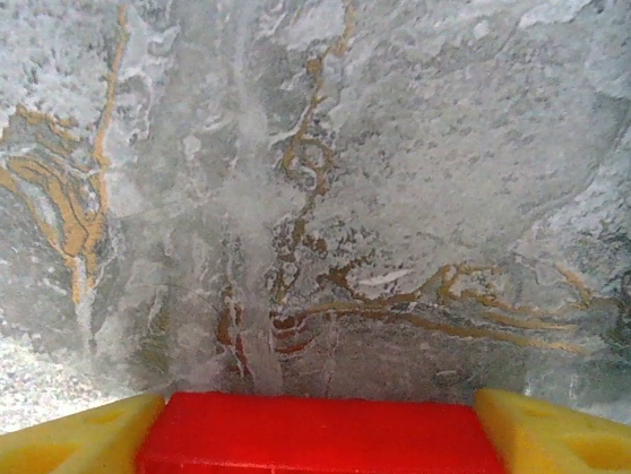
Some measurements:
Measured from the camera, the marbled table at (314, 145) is 85 mm away.
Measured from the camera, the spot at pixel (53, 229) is 90 mm away.
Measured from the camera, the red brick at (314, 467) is 72 mm away.
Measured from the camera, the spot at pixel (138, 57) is 81 mm away.
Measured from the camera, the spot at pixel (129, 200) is 88 mm away.
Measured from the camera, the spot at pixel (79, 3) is 79 mm away.
